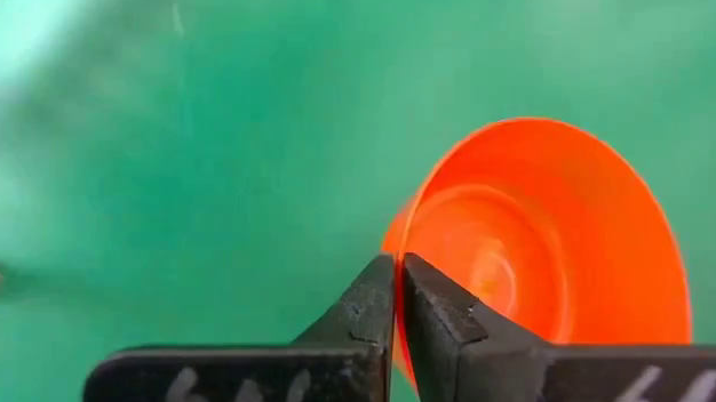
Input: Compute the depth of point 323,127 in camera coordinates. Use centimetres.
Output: ~24.1 centimetres
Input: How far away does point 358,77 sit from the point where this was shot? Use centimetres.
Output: ~25.0 centimetres
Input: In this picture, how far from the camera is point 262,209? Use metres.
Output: ~0.229 metres
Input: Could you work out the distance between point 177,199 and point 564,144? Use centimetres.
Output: ~21.1 centimetres
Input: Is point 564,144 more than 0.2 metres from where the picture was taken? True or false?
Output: false
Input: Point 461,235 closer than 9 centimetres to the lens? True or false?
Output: false
